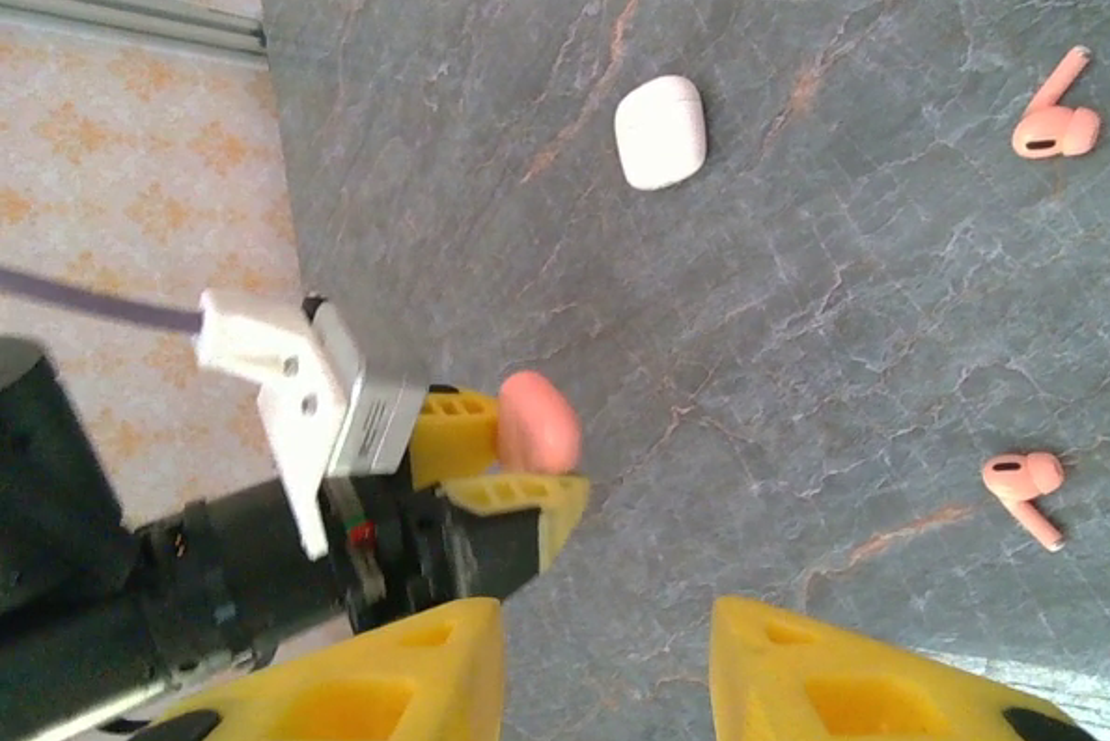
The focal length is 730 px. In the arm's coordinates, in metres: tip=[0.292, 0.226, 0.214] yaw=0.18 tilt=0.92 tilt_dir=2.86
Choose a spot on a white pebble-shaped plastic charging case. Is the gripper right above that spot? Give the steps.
White pebble-shaped plastic charging case: at (659, 131)
Going straight down, the gripper lands at: (1094, 431)
Offset right in the picture ~ -0.161 m
Offset up in the picture ~ 0.112 m
Picture right, in the arm's axes = (cos(yaw), sin(yaw)) = (cos(0.18), sin(0.18)) = (0.984, 0.179)
Picture up, in the arm's axes = (-sin(yaw), cos(yaw)) = (-0.179, 0.984)
Move = offset right * picture right + offset up * picture up = -0.161 * (0.984, 0.179) + 0.112 * (-0.179, 0.984) = (-0.178, 0.081) m
New position = tip + move = (0.292, 0.226) + (-0.178, 0.081) = (0.114, 0.307) m
Distance to move = sqrt((-0.178)**2 + 0.081**2) = 0.196 m
Lined up (within 0.02 m)? 0.196 >= 0.02, so no
